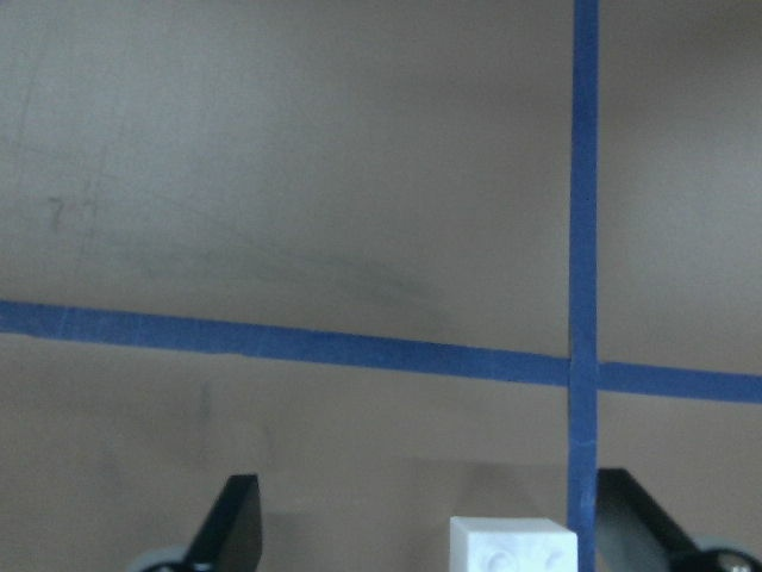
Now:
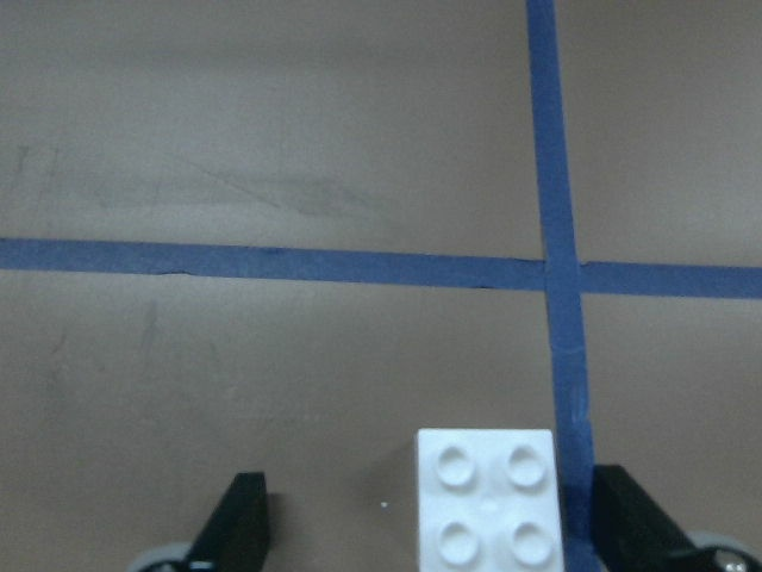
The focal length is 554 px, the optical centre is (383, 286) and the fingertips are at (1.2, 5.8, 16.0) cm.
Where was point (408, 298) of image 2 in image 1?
[447, 388]
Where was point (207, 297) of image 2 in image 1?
[261, 379]
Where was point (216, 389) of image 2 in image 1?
[270, 472]
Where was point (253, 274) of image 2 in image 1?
[304, 358]
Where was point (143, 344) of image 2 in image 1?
[199, 425]
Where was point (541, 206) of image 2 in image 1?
[571, 305]
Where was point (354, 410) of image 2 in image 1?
[394, 494]
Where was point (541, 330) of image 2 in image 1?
[561, 423]
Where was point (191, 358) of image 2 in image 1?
[246, 440]
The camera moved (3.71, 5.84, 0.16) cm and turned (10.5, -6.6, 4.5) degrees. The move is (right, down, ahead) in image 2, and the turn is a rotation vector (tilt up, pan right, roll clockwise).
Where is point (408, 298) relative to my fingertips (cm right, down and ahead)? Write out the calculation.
In image 1: (447, 388)
Lens distortion: small
With the camera's turn undone = (447, 388) rotated by (-10.5, 6.6, -4.5) degrees = (531, 493)
Parallax in y = 493 - 298 = 195 px
Pixels from centre = 493 - 286 = 207 px
Depth = (focal length * move down - pixels from centre * move ahead) / parallax = (554 * 5.84 - 207 * 0.16) / 195 = (3235.36 - 33.12) / 195 = 3202.24 / 195 = 16.4 cm
Right of the camera = (x - centre x) * depth / focal length = (408 - 383) * 16.4 / 554 = 0.7 cm
Down from the camera = (y - centre y) * depth / focal length = (298 - 286) * 16.4 / 554 = 0.4 cm
From the fingertips = (right, down, depth) - fingertips = (0.7, 0.4, 16.4) - (1.2, 5.8, 16.0) = (-0.5, -5.4, 0.4) cm
Between the fingers? no
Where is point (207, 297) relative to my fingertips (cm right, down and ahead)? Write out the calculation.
In image 1: (261, 379)
Lens distortion: small
With the camera's turn undone = (261, 379) rotated by (-10.5, 6.6, -4.5) degrees = (334, 492)
Parallax in y = 492 - 297 = 195 px
Pixels from centre = 492 - 286 = 206 px
Depth = (focal length * move down - pixels from centre * move ahead) / parallax = (554 * 5.84 - 206 * 0.16) / 195 = (3235.36 - 32.96) / 195 = 3202.4 / 195 = 16.4 cm
Right of the camera = (x - centre x) * depth / focal length = (207 - 383) * 16.4 / 554 = -5.2 cm
Down from the camera = (y - centre y) * depth / focal length = (297 - 286) * 16.4 / 554 = 0.3 cm
From the fingertips = (right, down, depth) - fingertips = (-5.2, 0.3, 16.4) - (1.2, 5.8, 16.0) = (-6.4, -5.5, 0.4) cm
Between the fingers? no
